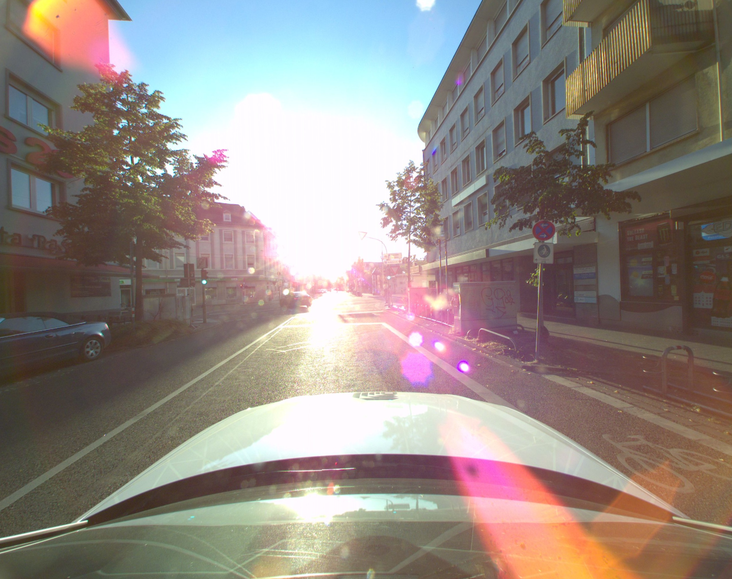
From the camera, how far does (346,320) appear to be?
13646 millimetres

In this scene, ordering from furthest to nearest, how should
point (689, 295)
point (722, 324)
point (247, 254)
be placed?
1. point (247, 254)
2. point (689, 295)
3. point (722, 324)

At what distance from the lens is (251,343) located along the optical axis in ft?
27.1

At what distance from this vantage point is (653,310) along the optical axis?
307 inches

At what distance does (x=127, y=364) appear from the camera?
6.43 metres

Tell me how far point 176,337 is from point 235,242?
32.6 metres

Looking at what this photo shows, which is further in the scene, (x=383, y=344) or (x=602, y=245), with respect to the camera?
(x=602, y=245)

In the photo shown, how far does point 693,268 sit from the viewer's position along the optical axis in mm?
6938

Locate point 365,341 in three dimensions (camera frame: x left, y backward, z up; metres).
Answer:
(0.17, -8.07, -1.56)

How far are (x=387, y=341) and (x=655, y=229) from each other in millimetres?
8151

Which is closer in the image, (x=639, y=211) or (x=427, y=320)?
(x=639, y=211)

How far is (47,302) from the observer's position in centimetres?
1041

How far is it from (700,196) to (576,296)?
4.31 m

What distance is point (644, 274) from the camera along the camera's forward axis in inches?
315

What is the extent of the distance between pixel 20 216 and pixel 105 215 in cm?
334

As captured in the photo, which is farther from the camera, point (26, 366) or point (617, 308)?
point (617, 308)

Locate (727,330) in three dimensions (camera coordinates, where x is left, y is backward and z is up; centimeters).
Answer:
(-824, -633, -98)

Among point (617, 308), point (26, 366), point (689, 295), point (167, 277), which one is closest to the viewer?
point (26, 366)

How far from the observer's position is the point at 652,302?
307 inches

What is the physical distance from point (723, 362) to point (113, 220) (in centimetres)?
1614

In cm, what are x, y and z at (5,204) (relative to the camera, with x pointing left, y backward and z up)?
(1223, -917, 274)

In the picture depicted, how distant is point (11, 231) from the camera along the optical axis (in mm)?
9344

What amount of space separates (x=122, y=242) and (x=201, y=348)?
677 centimetres
